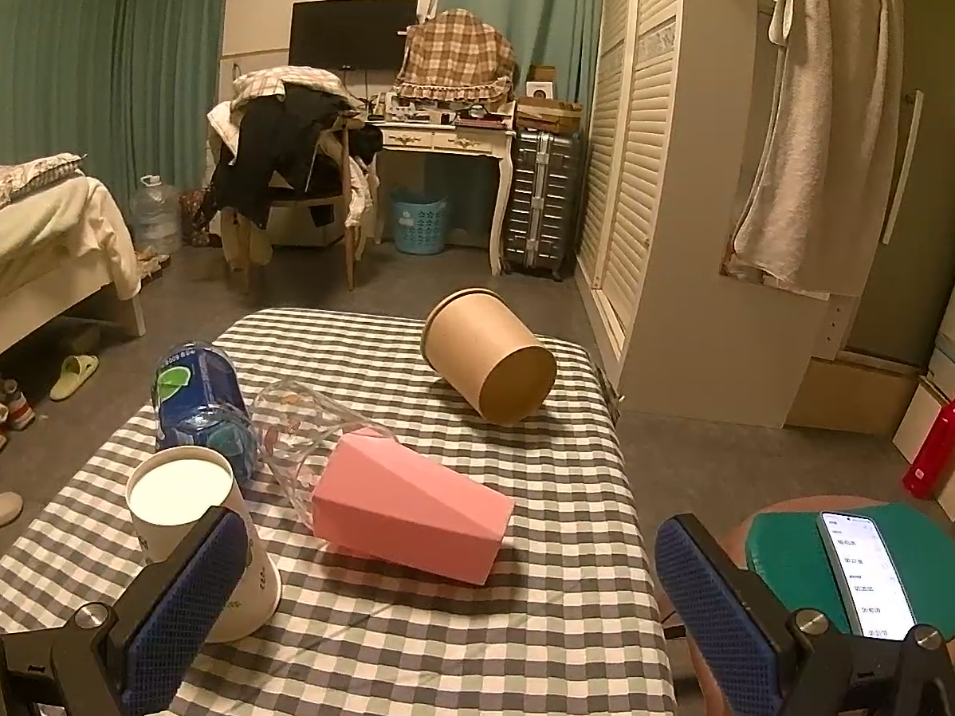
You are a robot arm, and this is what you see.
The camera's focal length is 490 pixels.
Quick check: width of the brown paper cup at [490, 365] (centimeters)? approximately 7.6 cm
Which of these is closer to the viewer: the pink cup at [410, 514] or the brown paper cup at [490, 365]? the pink cup
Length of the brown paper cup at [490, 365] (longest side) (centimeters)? approximately 12.0 cm
